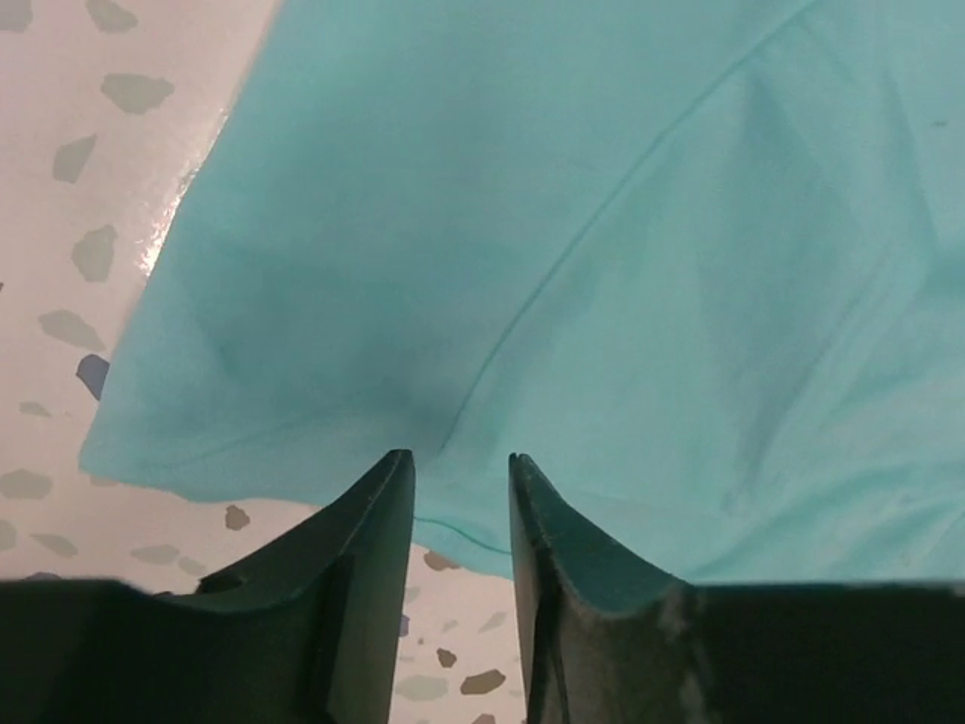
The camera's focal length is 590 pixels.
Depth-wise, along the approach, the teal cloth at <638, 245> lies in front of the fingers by 6.9 centimetres.
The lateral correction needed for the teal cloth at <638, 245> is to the right.
